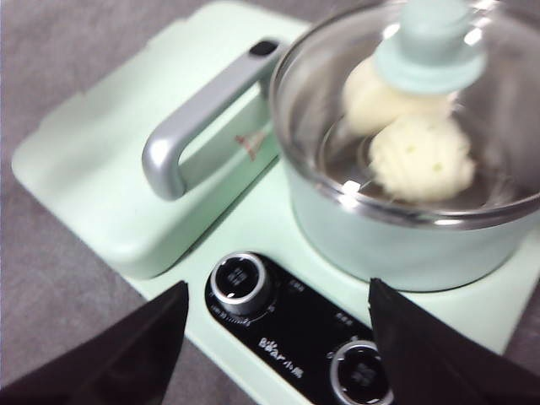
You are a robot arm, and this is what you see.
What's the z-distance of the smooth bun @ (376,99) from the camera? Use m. 0.229 meters
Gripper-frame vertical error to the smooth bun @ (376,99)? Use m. 0.046 meters up
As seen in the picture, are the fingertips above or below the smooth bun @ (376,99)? below
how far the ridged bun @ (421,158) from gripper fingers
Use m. 0.119 meters
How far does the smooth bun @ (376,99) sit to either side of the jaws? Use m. 0.059 meters to the right
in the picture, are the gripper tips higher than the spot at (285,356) yes
